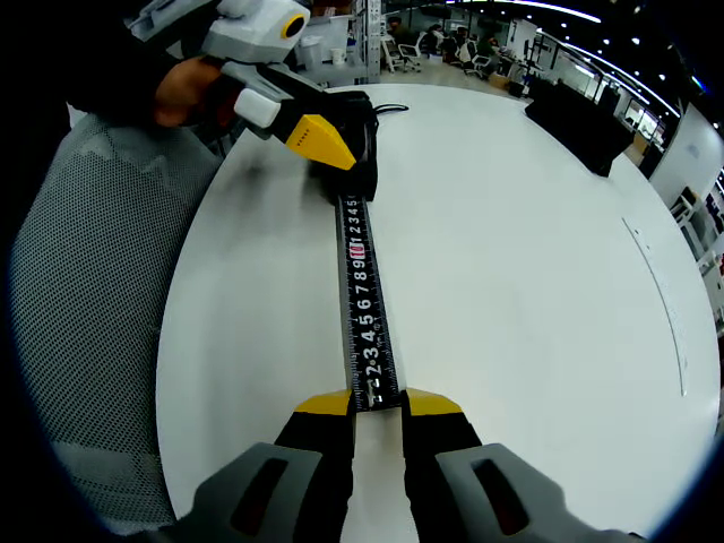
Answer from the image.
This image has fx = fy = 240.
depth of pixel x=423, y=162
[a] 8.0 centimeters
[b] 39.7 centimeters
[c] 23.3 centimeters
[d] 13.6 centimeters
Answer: c
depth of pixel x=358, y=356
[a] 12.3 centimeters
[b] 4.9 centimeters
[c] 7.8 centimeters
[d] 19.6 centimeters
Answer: a
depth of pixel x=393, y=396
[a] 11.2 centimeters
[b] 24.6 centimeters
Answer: a
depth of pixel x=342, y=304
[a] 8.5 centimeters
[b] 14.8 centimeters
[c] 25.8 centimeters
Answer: b
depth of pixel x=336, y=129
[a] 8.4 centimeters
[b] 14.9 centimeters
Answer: b
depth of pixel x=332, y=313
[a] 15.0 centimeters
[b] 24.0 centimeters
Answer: a
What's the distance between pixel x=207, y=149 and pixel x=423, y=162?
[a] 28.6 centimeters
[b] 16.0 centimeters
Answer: a
